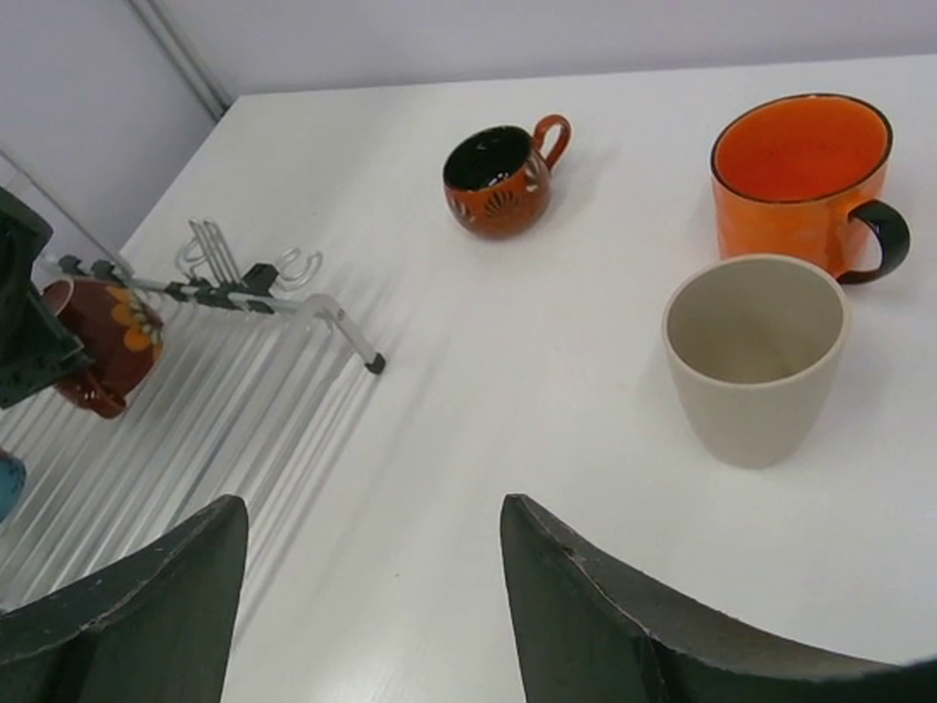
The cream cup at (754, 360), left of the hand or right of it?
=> right
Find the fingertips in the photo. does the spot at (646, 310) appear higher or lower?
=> higher
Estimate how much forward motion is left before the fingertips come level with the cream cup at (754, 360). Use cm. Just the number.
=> 18.1
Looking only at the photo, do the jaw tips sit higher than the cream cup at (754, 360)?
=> no
